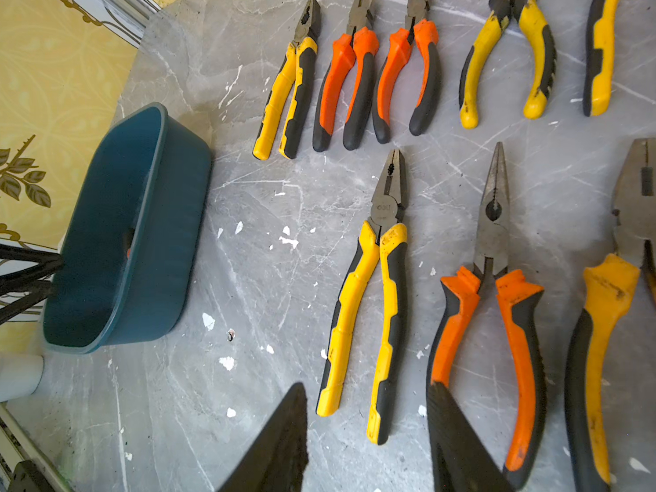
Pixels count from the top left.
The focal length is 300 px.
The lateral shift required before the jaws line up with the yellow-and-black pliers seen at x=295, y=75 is 7 cm to the left.
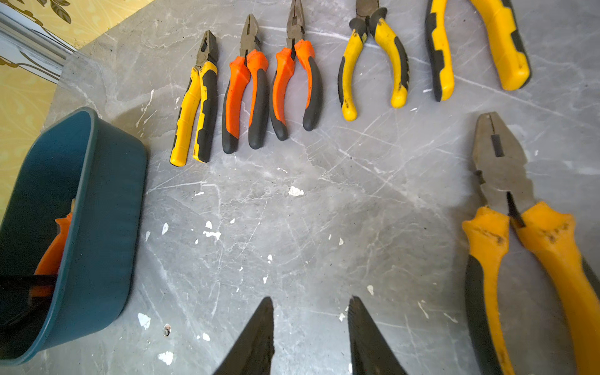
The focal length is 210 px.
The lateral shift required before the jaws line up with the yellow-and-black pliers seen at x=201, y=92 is 14 cm to the left.
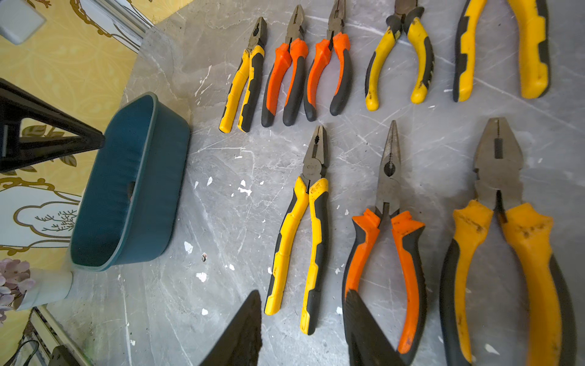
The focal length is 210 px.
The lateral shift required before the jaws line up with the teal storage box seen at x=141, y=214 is 20 cm to the left.
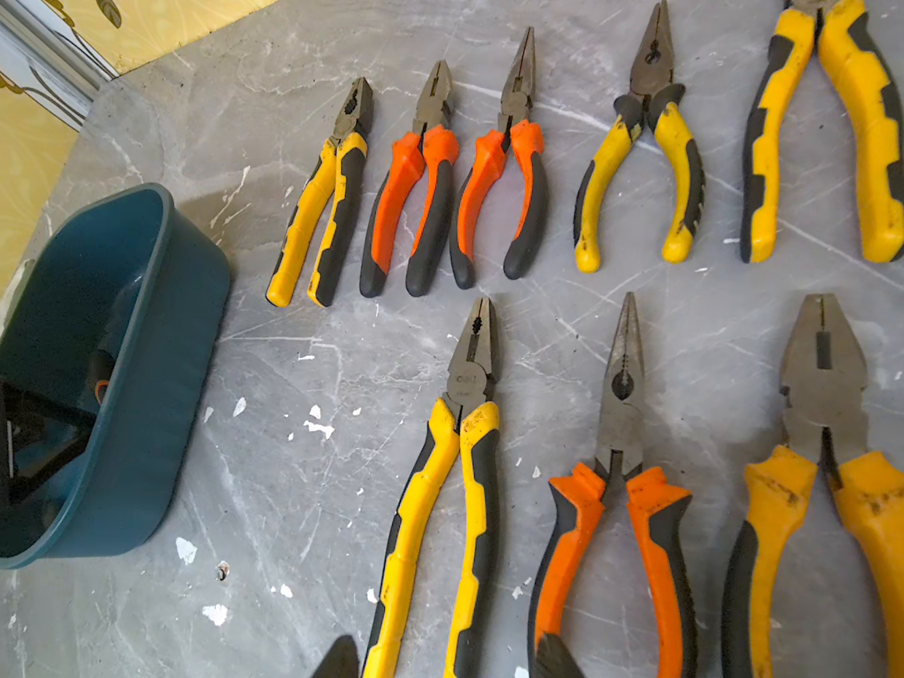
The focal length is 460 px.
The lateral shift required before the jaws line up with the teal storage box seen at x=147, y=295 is 18 cm to the left.
